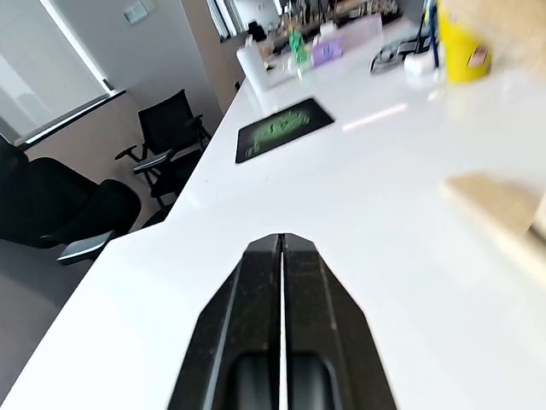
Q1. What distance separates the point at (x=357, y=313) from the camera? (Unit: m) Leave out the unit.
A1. 0.060

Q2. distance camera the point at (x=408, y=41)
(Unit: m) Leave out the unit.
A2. 0.664

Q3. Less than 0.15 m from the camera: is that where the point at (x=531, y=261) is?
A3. no

